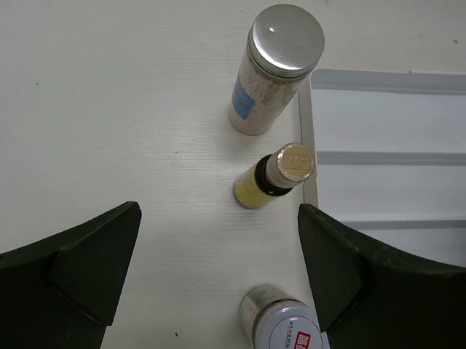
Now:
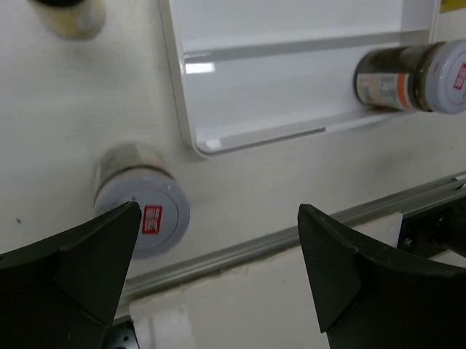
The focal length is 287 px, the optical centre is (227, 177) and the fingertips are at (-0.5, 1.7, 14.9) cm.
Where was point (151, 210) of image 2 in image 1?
[301, 336]
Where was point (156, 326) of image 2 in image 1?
out of view
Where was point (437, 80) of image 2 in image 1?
out of view
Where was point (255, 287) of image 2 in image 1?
out of view
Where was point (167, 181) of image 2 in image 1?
[307, 310]
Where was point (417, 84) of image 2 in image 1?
out of view
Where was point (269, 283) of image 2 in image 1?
out of view
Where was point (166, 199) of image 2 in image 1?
[312, 327]
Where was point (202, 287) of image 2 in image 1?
out of view
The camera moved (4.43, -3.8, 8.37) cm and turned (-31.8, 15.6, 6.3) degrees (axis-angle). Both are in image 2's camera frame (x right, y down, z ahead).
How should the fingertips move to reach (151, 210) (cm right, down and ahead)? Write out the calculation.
Match in image 1: (301, 336)
Lens distortion: small
With the camera's turn undone = (301, 336) rotated by (31.8, -15.6, -6.3) degrees = (222, 157)
Parallax in x = 222 - 151 = 71 px
Pixels from centre = 222 - 227 = -5 px
Depth = (focal length * move right - pixels from centre * move ahead) / parallax = (287 * 4.43 - (-5) * 8.37) / 71 = (1271.41 - (-41.85)) / 71 = 1313.26 / 71 = 18.5 cm
Right of the camera = (x - centre x) * depth / focal length = (151 - 227) * 18.5 / 287 = -4.9 cm
Down from the camera = (y - centre y) * depth / focal length = (210 - 177) * 18.5 / 287 = 2.1 cm
Offset = (right, down, depth) - fingertips = (-4.9, 2.1, 18.5) - (-0.5, 1.7, 14.9) = (-4.4, 0.4, 3.6) cm
Between the fingers? no
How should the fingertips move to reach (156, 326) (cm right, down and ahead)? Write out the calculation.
Match in image 1: out of view, so can't triangulate
Depth by eye ~ 32.8 cm
Right of the camera ~ -8.3 cm
Down from the camera ~ 17.2 cm
Offset = (right, down, depth) - fingertips = (-8.3, 17.2, 32.8) - (-0.5, 1.7, 14.9) = (-7.8, 15.5, 17.9) cm
Between the fingers? no
